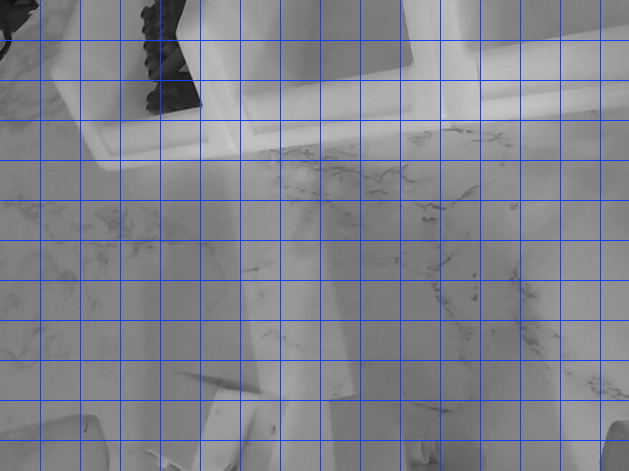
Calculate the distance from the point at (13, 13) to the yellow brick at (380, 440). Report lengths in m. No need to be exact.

0.25 m.

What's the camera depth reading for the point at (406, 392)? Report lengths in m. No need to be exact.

0.22 m.

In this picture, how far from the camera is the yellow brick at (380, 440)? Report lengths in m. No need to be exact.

0.18 m.

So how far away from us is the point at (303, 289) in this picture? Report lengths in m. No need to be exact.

0.26 m.

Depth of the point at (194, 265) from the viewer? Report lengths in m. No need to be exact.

0.31 m.

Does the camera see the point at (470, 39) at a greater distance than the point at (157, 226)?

No.

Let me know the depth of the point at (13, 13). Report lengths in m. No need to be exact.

0.25 m.

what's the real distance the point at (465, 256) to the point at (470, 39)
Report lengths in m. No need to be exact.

0.09 m.

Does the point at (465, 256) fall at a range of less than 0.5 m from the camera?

Yes.

